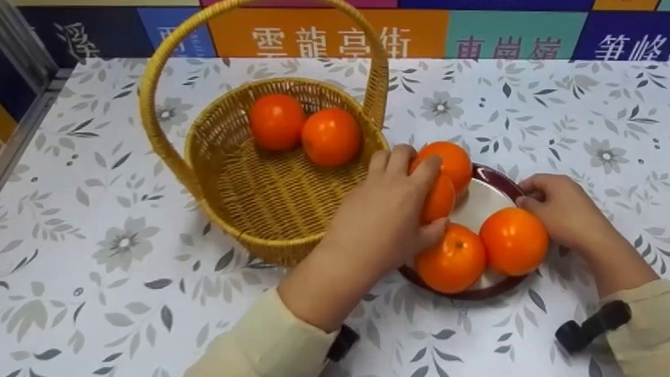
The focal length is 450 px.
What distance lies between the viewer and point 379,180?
41.5 cm

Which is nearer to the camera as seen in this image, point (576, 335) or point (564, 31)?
point (576, 335)

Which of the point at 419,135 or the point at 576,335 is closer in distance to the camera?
the point at 576,335

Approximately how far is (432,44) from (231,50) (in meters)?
0.345

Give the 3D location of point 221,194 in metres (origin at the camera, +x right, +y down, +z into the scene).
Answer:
(-0.147, 0.009, 0.616)

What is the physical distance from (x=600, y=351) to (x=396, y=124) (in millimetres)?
408

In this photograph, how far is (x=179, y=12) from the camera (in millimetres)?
773

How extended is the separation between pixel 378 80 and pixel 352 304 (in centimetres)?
27.2

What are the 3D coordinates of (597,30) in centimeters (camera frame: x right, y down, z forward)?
(44.3, -26.8, 70.9)

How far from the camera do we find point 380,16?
0.725 metres

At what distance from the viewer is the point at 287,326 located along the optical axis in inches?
13.94

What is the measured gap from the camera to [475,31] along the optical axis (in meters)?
0.730

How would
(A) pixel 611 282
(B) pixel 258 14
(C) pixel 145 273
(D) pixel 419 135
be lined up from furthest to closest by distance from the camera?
(B) pixel 258 14, (D) pixel 419 135, (C) pixel 145 273, (A) pixel 611 282

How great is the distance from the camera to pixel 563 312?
485mm

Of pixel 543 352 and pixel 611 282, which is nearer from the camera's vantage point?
pixel 611 282

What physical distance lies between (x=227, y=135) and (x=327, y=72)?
223mm

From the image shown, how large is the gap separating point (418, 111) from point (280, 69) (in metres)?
0.252

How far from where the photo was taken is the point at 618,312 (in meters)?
0.406

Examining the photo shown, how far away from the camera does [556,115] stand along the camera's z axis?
67.1cm

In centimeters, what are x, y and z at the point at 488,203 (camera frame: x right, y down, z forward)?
(20.5, 1.9, 57.5)

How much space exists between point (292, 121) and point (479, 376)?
385mm

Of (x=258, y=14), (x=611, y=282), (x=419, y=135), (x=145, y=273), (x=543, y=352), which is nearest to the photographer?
(x=611, y=282)

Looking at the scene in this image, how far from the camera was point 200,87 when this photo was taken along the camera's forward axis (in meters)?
0.771
